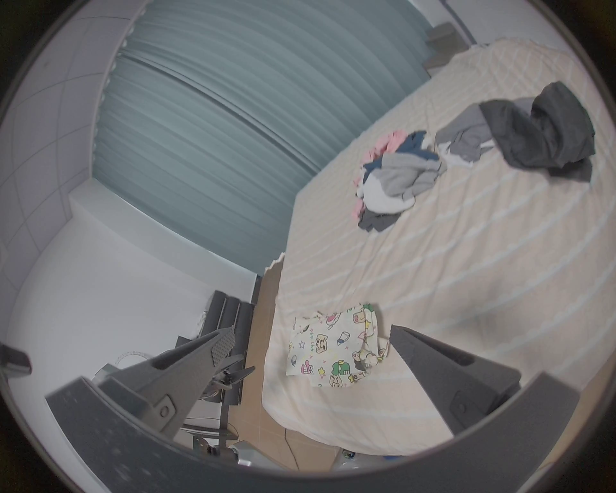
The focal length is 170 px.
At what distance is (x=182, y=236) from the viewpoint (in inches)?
70.70

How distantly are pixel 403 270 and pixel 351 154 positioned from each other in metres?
0.863

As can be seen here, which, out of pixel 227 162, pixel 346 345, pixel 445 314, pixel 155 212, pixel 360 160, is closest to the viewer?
pixel 445 314

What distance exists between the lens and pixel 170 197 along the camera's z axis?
1460 mm

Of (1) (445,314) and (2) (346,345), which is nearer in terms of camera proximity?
(1) (445,314)

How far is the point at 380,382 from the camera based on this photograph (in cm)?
26.0

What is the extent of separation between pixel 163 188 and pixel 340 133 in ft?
6.074

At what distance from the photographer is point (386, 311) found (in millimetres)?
344

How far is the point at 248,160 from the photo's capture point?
51.13 inches

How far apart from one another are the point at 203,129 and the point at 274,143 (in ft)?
2.109

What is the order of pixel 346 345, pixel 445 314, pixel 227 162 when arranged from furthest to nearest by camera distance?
pixel 227 162 → pixel 346 345 → pixel 445 314

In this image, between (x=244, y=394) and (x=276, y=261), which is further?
(x=276, y=261)

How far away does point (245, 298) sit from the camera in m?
2.018

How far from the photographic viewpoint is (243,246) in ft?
6.554

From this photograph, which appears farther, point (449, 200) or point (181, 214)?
point (181, 214)

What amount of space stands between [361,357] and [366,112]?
1.511 m

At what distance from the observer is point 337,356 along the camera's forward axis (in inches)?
12.86

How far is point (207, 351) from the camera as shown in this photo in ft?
0.205

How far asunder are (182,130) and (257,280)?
2.028m

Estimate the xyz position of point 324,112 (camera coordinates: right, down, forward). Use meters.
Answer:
(0.129, -1.018, 1.048)

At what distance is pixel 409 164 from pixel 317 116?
103.8 centimetres

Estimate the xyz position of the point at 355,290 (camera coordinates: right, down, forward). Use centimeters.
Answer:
(13.1, 12.1, 44.3)

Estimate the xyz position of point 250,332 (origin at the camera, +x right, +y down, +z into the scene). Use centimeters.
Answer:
(-72.1, 106.8, 189.2)
